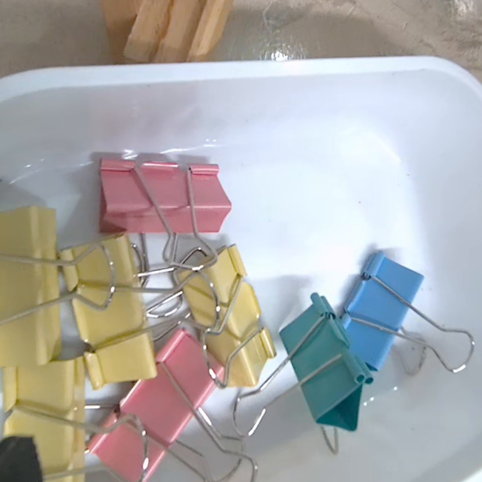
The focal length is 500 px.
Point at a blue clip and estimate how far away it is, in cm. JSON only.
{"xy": [374, 311], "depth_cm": 24.4}
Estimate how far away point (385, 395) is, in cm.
25.1
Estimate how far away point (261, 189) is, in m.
0.236
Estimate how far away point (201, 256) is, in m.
0.217
